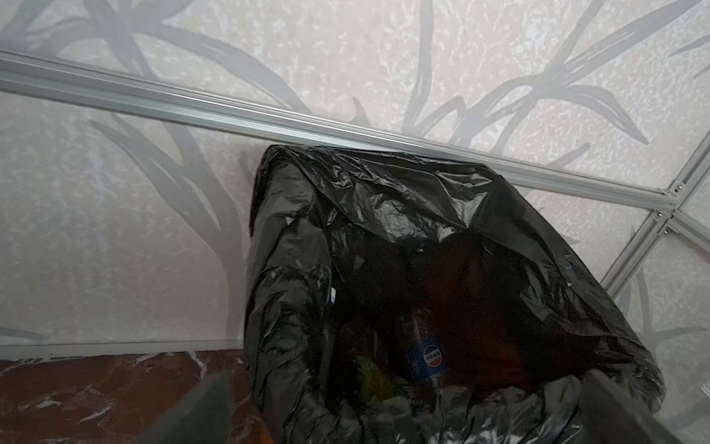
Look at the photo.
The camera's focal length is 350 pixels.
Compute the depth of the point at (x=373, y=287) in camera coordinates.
48.5 cm
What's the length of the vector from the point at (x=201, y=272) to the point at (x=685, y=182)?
89.3 cm
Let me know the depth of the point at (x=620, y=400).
7.4 cm
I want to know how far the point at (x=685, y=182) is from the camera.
60.9 cm
